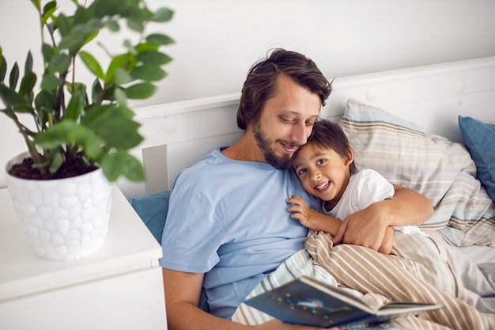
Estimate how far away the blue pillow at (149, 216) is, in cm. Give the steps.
Edges: (160, 192), (160, 244)
True size ≈ 15.0 cm
Apparent size = 244 - 192 = 52 px
Focal length ≈ 510 px
Distance from the camera = focal length × true size / apparent size = 510 × 15.0 / 52 = 147.1 cm
